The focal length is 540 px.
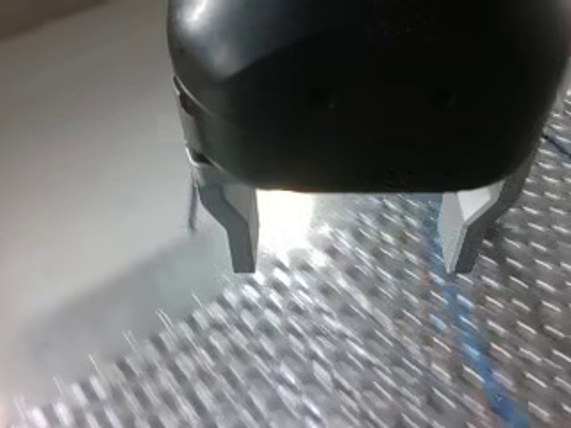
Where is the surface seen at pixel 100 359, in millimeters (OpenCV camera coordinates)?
(-98, 77, 292)

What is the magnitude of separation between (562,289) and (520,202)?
6.8 centimetres

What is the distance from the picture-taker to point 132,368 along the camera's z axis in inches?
11.21

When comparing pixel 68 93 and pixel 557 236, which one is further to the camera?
pixel 68 93

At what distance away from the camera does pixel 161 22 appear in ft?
1.860

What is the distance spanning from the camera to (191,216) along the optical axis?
359 mm

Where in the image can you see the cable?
(464, 329)

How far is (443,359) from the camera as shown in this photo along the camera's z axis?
10.40 inches

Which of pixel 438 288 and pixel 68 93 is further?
pixel 68 93

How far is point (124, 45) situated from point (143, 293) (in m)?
0.313

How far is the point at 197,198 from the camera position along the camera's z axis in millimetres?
372

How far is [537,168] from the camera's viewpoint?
0.351 meters

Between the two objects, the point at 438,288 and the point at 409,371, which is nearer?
the point at 409,371

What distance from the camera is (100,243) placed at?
35.3 cm

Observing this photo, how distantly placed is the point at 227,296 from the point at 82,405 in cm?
9.0

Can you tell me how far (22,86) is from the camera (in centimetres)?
50.6

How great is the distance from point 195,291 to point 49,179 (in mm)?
166

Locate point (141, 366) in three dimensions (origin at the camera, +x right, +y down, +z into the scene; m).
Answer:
(-0.075, 0.080, 0.285)
